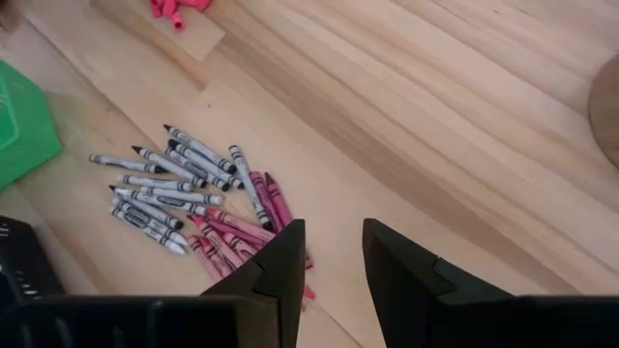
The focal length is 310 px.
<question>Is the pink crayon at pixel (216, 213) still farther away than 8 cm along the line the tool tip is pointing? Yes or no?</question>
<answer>Yes</answer>
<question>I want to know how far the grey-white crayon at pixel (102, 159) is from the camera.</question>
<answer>About 31.7 cm</answer>
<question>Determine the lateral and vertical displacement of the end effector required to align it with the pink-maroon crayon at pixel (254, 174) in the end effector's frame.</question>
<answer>Left: 5.8 cm, down: 4.3 cm</answer>
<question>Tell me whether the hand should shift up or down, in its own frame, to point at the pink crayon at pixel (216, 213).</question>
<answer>Down</answer>
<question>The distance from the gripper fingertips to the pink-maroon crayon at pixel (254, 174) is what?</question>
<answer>About 18.6 cm</answer>
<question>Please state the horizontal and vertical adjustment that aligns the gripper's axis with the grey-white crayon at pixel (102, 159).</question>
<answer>Left: 22.0 cm, down: 4.0 cm</answer>
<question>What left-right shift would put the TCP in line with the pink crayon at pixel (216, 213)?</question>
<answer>Left: 9.3 cm</answer>
